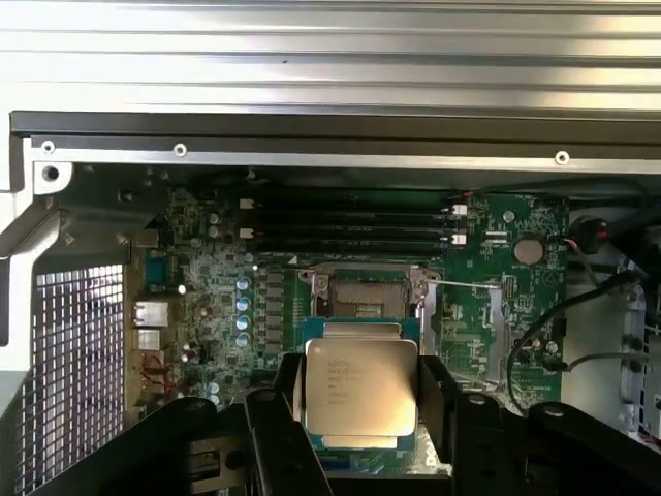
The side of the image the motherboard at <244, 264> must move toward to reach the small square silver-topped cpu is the right.
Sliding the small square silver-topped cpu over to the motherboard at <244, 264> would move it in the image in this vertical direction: up.
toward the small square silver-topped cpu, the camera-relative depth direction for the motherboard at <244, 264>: closer
